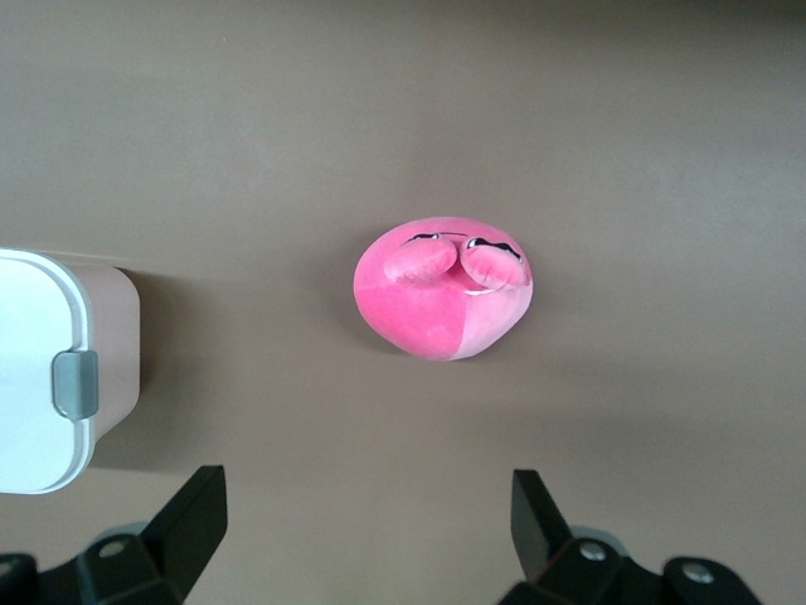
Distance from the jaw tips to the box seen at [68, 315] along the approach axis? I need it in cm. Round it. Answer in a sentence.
The along-axis distance from the fingertips to the box seen at [68, 315] works out to 29 cm.
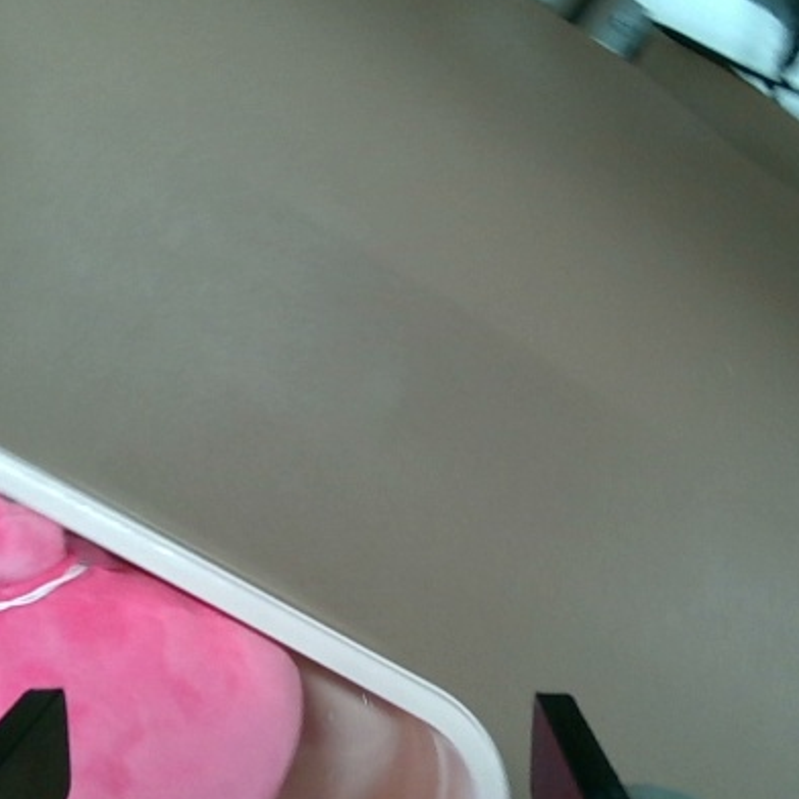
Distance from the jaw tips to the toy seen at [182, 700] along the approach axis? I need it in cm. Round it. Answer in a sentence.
The along-axis distance from the fingertips to the toy seen at [182, 700] works out to 16 cm.
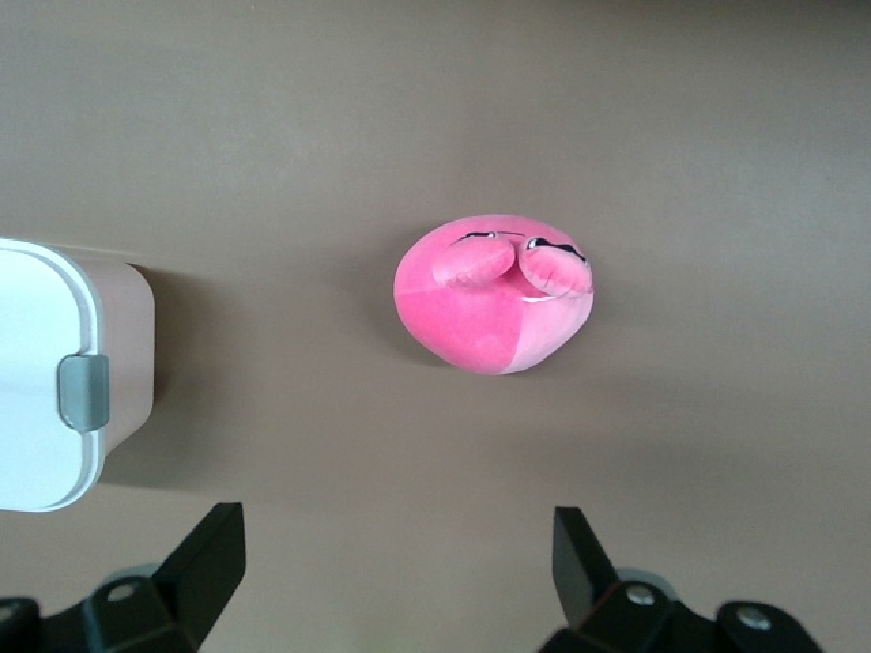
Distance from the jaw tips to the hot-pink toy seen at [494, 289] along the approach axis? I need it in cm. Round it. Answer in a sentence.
The along-axis distance from the fingertips to the hot-pink toy seen at [494, 289] works out to 25 cm.
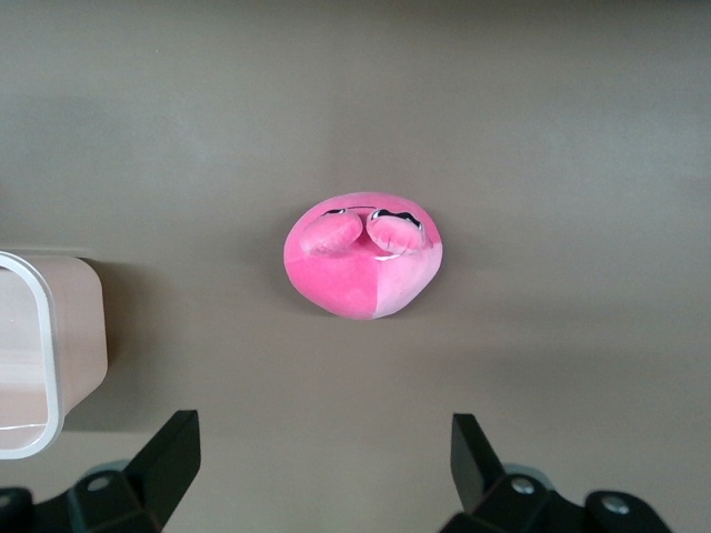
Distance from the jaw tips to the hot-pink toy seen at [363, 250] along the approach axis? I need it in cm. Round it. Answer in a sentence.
The along-axis distance from the fingertips to the hot-pink toy seen at [363, 250] works out to 26 cm.
